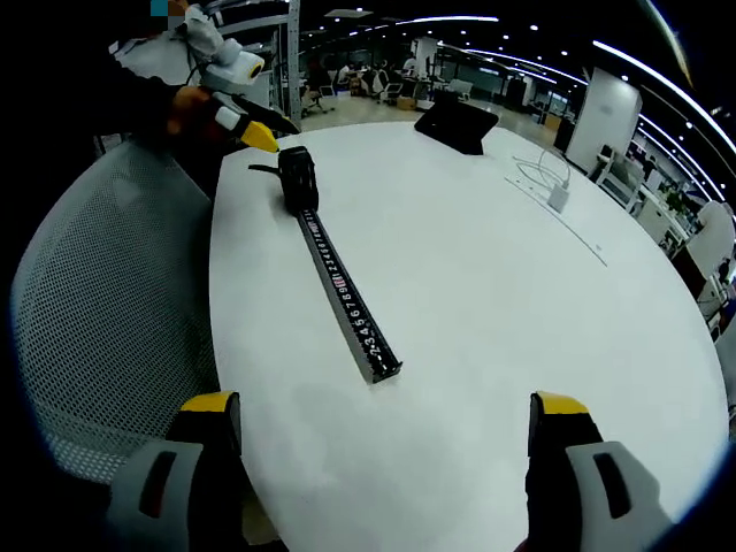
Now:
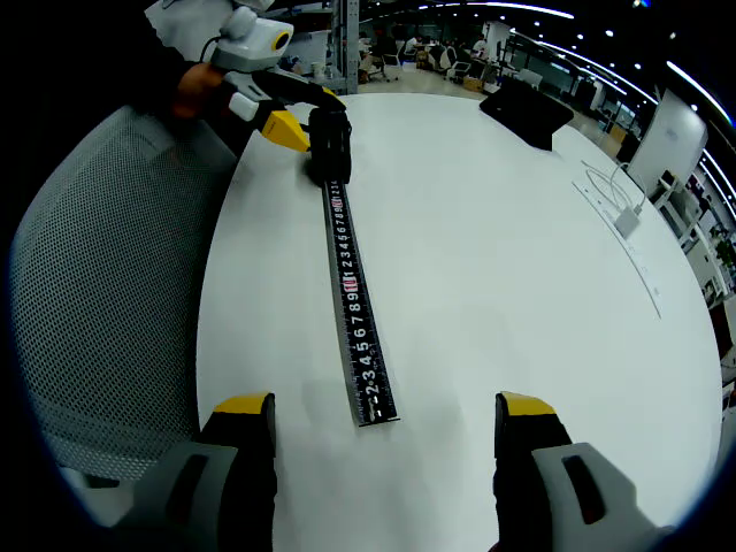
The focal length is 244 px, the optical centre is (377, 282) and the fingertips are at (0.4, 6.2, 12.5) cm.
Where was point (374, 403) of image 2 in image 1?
[379, 360]
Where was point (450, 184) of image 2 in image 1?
[399, 200]
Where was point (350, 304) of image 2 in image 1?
[342, 295]
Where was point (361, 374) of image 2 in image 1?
[364, 341]
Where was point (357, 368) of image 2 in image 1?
[359, 337]
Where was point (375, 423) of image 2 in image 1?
[384, 378]
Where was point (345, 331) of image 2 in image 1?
[344, 314]
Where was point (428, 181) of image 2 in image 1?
[381, 200]
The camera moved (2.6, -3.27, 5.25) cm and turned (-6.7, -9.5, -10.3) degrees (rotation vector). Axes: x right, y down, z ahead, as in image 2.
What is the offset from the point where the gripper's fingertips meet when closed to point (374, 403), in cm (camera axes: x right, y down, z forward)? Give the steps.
Match in image 1: (379, 360)
Lens distortion: too large to triangulate
Depth: about 13.7 cm
Right of the camera: about -0.2 cm
Down from the camera: about 7.4 cm
From the fingertips = (right, down, depth) - fingertips = (-0.2, 7.4, 13.7) - (0.4, 6.2, 12.5) = (-0.6, 1.2, 1.2) cm
Between the fingers? maybe
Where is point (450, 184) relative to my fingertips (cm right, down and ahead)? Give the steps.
Match in image 1: (399, 200)
Lens distortion: too large to triangulate
Depth: about 27.6 cm
Right of the camera: about 9.0 cm
Down from the camera: about -12.1 cm
From the fingertips = (right, down, depth) - fingertips = (9.0, -12.1, 27.6) - (0.4, 6.2, 12.5) = (8.6, -18.3, 15.1) cm
Between the fingers? no
